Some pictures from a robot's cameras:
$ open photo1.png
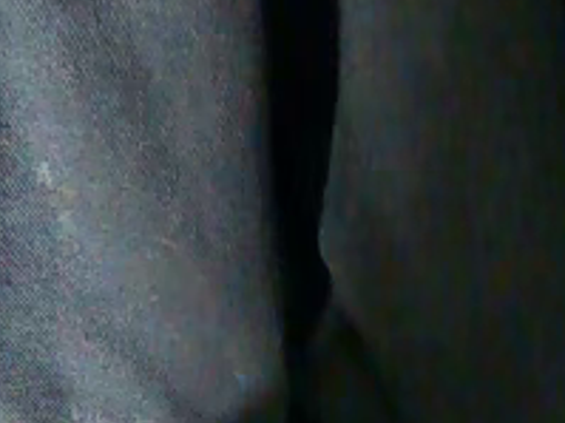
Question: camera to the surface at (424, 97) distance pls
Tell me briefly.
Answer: Depth: 0.087 m.

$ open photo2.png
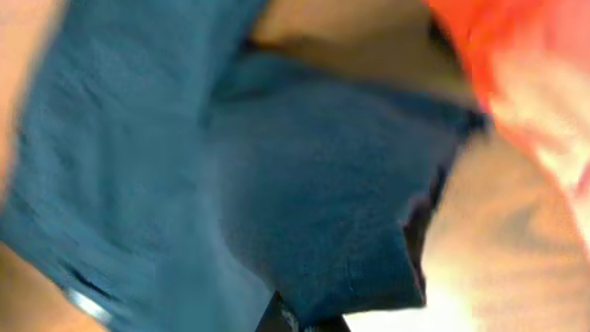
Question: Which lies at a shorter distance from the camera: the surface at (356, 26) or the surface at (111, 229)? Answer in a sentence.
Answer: It's the surface at (356, 26).

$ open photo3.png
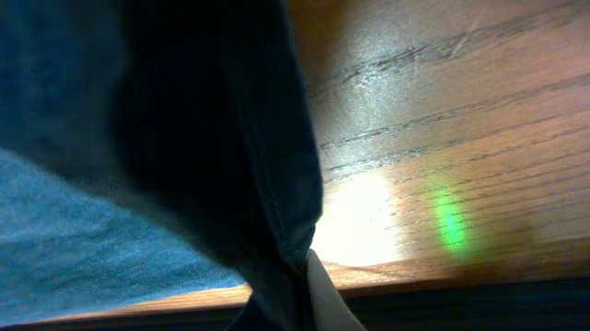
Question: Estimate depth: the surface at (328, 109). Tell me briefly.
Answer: Roughly 0.067 m.

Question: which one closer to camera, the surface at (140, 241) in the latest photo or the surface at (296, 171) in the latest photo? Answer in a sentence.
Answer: The surface at (296, 171) in the latest photo is in front.

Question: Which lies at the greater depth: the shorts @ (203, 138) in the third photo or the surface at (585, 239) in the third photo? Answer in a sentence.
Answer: The surface at (585, 239) in the third photo lies farther out.

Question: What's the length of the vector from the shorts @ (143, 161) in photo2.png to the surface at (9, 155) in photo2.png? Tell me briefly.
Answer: About 0.212 m apart.

